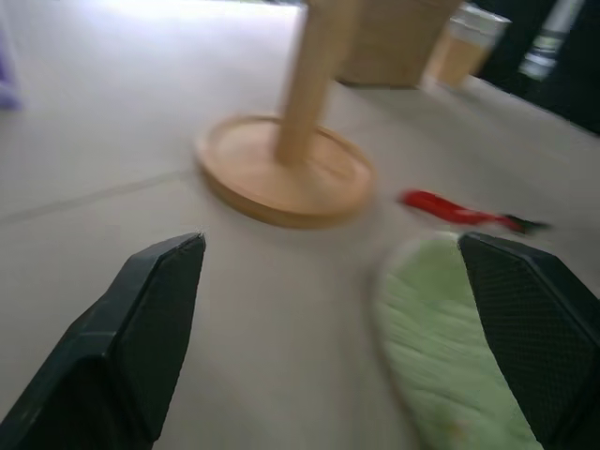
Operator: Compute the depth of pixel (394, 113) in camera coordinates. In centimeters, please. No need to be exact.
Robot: roughly 41 centimeters
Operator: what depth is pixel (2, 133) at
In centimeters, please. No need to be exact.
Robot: roughly 22 centimeters
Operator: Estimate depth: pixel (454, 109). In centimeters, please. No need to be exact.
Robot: roughly 49 centimeters
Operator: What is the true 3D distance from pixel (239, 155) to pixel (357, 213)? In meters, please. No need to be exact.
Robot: roughly 0.09 meters
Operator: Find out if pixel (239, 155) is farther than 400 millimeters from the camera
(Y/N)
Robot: N
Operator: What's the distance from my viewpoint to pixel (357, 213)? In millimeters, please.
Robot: roughly 260 millimeters
